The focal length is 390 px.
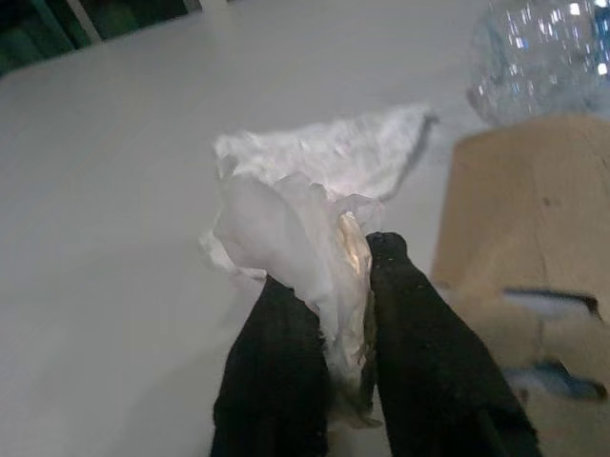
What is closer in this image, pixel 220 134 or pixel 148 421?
pixel 148 421

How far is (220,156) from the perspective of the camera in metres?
0.222

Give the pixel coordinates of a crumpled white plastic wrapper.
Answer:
[294, 204]

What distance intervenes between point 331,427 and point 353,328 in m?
0.020

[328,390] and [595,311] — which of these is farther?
[595,311]

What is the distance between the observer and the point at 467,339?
0.210 feet

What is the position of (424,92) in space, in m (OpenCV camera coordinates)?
(0.064, -0.076, 0.215)

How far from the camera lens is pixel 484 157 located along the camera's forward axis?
0.508 feet

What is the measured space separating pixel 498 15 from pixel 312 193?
13.7 centimetres

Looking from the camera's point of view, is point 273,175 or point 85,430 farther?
point 273,175

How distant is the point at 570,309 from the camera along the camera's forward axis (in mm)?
100

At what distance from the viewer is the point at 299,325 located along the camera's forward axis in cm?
6.4

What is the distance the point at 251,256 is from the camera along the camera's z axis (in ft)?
0.240

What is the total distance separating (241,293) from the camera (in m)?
0.140

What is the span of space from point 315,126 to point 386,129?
0.046m

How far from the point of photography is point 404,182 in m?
0.163

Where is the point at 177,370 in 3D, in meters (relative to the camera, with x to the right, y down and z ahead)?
(-0.042, 0.045, 0.122)

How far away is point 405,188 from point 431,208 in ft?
0.059
